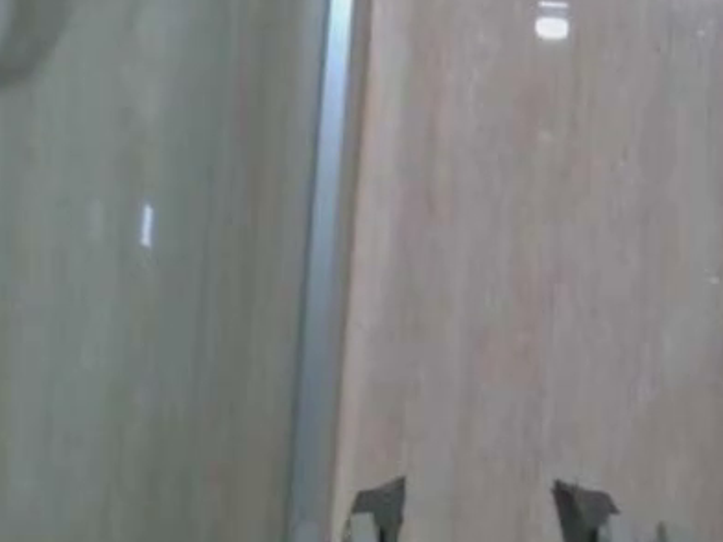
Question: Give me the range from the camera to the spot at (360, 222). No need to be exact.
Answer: 61cm.

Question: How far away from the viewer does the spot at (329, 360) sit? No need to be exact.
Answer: 59cm.

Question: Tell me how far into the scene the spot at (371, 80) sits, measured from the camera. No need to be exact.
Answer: 62cm.

